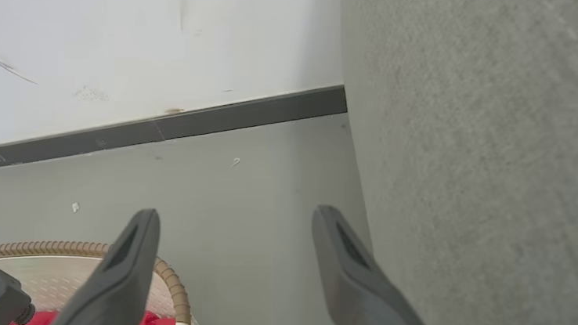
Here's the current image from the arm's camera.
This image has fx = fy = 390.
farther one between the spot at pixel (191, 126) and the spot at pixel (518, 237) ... The spot at pixel (191, 126).
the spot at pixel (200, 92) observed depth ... 20 inches.
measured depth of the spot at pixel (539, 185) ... 4 inches.
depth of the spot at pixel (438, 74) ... 6 inches.
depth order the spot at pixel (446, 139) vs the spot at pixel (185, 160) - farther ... The spot at pixel (185, 160).
